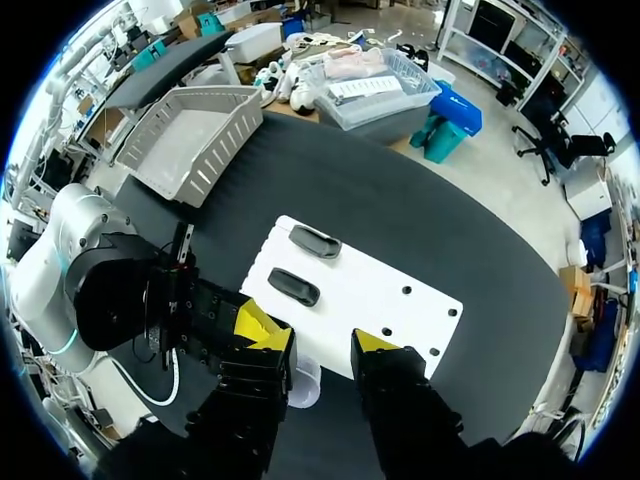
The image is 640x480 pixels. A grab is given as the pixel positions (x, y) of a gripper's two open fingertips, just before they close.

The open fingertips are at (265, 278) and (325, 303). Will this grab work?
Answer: Yes

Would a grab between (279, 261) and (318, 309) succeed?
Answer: Yes

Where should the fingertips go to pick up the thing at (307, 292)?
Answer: [[287, 303], [304, 270]]

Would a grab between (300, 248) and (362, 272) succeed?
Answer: No

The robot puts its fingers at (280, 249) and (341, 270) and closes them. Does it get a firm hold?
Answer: No

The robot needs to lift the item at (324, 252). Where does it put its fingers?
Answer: [[307, 262], [324, 229]]

